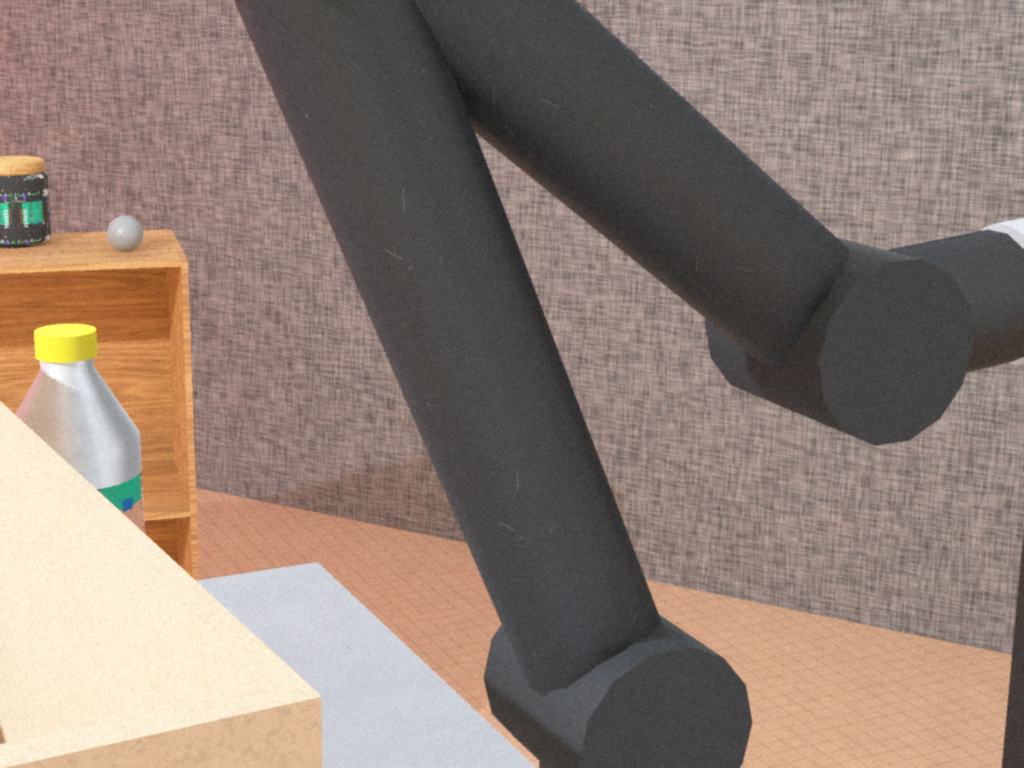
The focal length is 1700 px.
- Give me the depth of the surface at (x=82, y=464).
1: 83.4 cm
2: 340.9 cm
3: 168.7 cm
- 1
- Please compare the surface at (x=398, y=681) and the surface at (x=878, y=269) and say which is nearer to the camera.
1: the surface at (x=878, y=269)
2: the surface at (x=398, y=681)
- 1
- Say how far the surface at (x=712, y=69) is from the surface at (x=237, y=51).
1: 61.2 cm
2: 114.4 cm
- 2
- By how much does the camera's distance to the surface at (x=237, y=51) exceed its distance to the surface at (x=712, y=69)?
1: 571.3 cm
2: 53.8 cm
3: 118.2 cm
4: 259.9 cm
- 2
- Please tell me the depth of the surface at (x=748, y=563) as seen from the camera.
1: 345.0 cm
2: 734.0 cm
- 1
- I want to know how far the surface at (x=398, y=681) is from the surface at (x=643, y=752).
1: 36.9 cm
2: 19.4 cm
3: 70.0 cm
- 1
